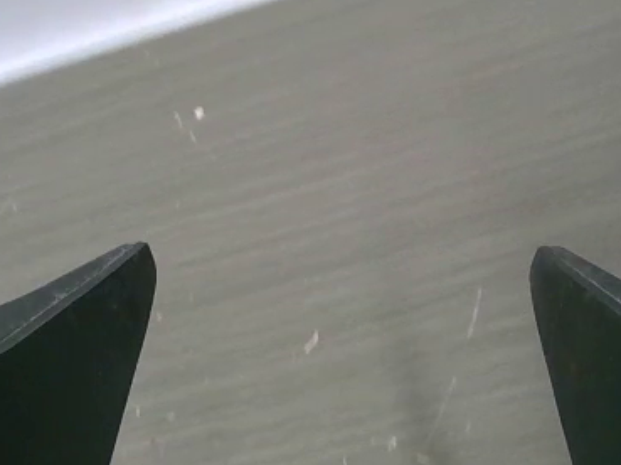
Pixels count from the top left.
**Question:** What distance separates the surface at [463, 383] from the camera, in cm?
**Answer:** 34.4 centimeters

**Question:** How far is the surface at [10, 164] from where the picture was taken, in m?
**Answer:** 0.532 meters

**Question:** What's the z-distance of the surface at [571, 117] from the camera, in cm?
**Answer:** 40.6 centimeters

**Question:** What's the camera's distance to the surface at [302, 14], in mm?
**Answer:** 528 millimeters

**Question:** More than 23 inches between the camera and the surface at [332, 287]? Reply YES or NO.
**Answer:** NO

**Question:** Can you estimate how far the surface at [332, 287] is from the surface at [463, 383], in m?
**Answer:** 0.095 meters

